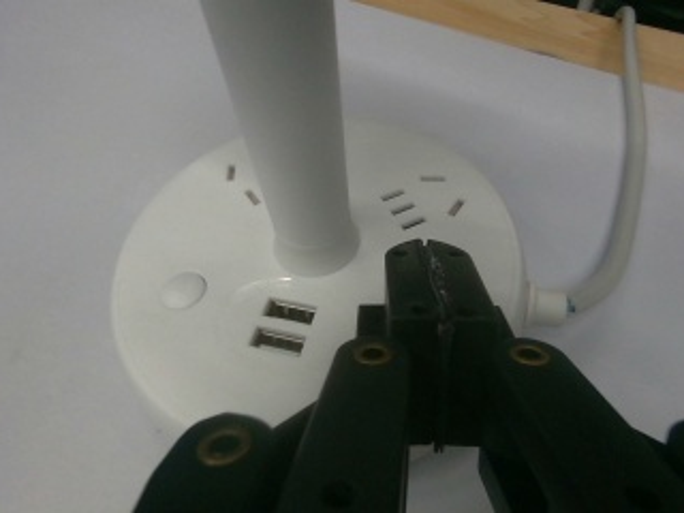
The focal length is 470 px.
Does the gap between the lens and the surface at x=210, y=336 exceed 8.9 centimeters? yes
From the camera, how far is the surface at x=26, y=293 (cm)? Just the number. 17.1
Need to know the nearer one: the surface at x=99, y=140 or the surface at x=26, y=266. surface at x=26, y=266
